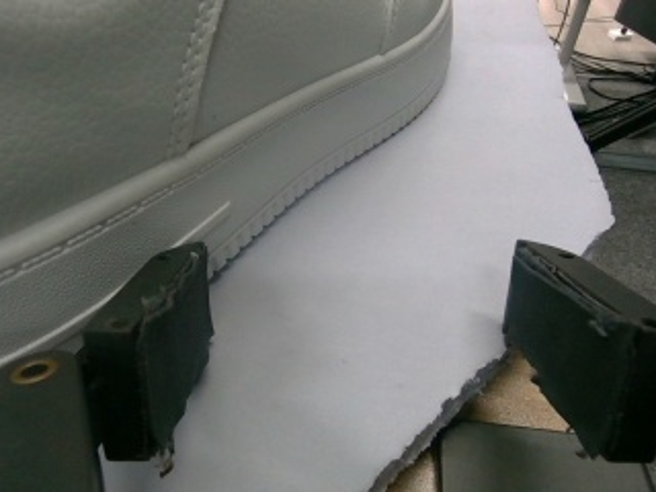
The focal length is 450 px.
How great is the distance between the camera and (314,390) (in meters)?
0.094

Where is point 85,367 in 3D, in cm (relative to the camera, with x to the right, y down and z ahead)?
(-3.2, 1.6, 5.7)

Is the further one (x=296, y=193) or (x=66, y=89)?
(x=296, y=193)

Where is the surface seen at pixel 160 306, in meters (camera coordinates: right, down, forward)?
(-0.024, 0.009, 0.063)

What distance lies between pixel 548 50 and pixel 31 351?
244mm

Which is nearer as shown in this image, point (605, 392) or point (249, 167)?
point (605, 392)

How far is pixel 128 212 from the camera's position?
0.268ft

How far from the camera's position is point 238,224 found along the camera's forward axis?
0.112m

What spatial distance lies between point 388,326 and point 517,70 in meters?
0.156

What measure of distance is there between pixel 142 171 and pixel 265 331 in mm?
45

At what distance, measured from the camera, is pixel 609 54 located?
64.99 inches

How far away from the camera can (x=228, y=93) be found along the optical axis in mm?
93

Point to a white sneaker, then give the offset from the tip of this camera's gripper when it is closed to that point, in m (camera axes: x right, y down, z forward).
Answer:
[91,132], offset (-0.045, -0.025, -0.042)

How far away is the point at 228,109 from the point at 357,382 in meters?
0.065

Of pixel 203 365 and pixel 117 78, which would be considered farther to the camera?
pixel 203 365

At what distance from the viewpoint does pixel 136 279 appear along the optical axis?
7.1 cm

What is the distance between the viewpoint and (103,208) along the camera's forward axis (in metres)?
0.078

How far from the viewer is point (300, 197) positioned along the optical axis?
139 mm
